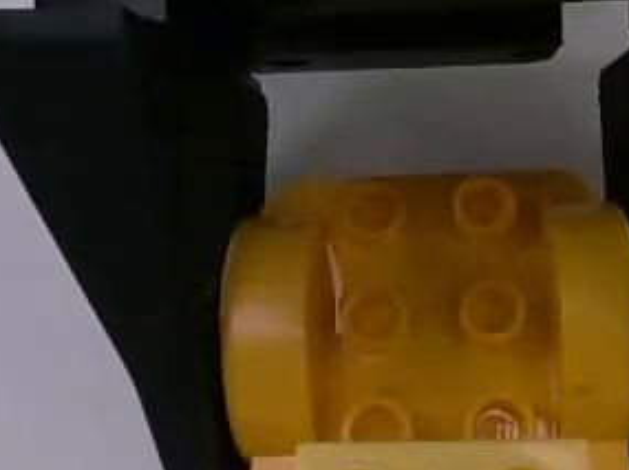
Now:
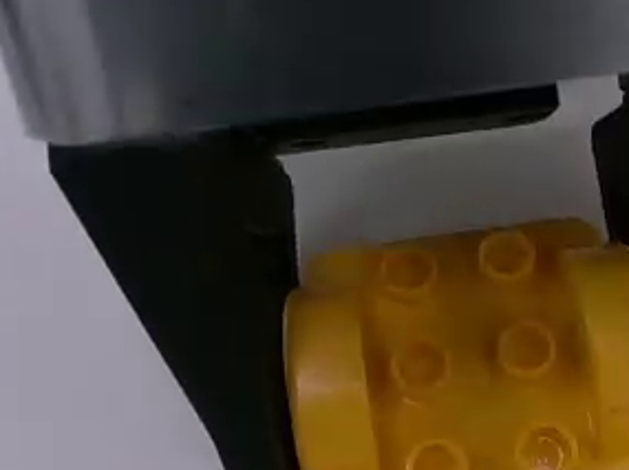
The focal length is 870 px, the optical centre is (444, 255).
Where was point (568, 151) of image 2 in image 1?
[575, 101]
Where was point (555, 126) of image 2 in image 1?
[562, 71]
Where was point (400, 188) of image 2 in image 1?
[400, 123]
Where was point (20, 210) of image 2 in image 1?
out of view
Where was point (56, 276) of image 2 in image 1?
hidden
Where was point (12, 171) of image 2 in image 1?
out of view
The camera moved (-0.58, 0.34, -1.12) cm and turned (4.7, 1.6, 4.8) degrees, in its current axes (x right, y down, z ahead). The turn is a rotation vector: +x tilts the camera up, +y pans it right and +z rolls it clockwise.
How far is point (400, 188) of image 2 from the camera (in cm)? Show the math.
In image 1: (400, 123)
Lens distortion: small
Without the rotation = (400, 123) rotated by (-4.7, -1.6, -4.8) degrees = (368, 200)
Shift in x = 368 - 400 = -32 px
Pixels from centre = 368 - 444 = -76 px
Depth = (focal length * move right - pixels from centre * move ahead) / shift = (870 * (-0.58) - (-76) * (-1.12)) / (-32) = (-504.6 - 85.12) / (-32) = -589.72 / (-32) = 18.4 cm
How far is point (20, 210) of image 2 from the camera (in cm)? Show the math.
In image 1: out of view, so can't triangulate
Depth ≈ 18.9 cm
